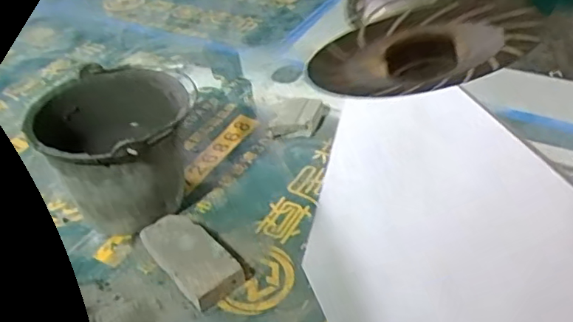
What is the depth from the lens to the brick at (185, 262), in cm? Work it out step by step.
Edge pixels: (159, 218), (226, 296)
Actual span parallel to the image plane: about 19.6 cm
Apparent span = sqrt((226 - 159)^2 + (296 - 218)^2) = 103 px
Focal length: about 540 px
Distance from the camera = focal length * actual span / apparent span = 540 * 19.6 / 103 = 102.8 cm
